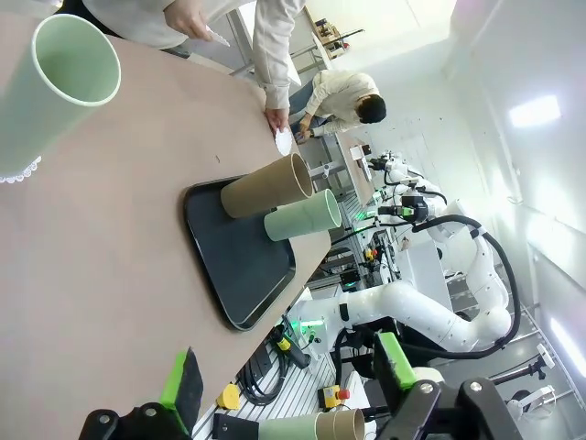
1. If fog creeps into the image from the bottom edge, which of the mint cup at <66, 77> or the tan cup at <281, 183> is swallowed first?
the tan cup
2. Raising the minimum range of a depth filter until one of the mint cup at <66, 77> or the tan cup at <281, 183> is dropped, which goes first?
the mint cup
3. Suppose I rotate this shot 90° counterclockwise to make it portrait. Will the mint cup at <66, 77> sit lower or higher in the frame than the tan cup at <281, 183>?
lower
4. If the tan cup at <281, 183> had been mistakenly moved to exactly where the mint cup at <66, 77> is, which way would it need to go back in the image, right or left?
right
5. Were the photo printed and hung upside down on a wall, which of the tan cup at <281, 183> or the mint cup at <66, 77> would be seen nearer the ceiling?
the tan cup
